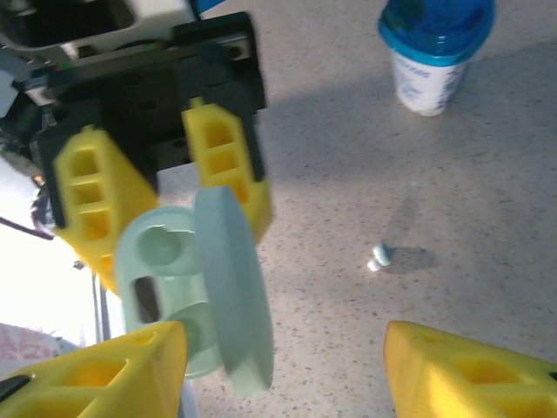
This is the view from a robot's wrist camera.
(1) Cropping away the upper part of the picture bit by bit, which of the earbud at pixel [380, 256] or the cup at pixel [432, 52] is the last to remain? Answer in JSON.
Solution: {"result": "the earbud"}
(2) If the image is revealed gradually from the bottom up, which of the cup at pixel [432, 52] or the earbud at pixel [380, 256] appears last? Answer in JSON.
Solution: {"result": "the cup"}
